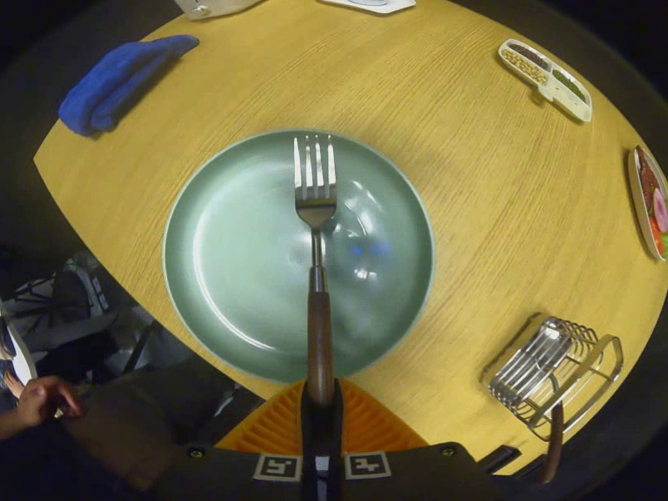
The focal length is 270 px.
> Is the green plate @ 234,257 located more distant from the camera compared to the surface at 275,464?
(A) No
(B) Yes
(B) Yes
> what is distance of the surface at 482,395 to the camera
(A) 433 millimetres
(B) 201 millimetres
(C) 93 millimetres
(B) 201 millimetres
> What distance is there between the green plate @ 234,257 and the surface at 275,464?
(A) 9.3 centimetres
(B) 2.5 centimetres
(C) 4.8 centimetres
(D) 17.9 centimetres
(D) 17.9 centimetres
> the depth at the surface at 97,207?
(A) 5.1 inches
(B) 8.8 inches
(B) 8.8 inches
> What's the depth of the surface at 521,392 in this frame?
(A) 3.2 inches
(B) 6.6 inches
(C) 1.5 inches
(B) 6.6 inches
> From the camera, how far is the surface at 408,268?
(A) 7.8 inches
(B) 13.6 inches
(A) 7.8 inches
